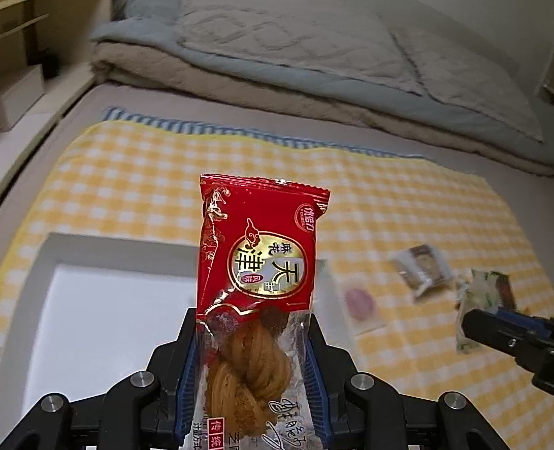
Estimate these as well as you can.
farther one between point column 359, row 329 and point column 409, row 133: Point column 409, row 133.
point column 186, row 366 depth value: 8.6cm.
distance camera to point column 327, row 141: 68.8cm.
spatial distance point column 396, row 4 to point column 43, row 344: 136.7cm.
point column 396, row 4 vs point column 43, row 344 depth delta: 70.9cm.
range to point column 372, row 145: 72.6cm.
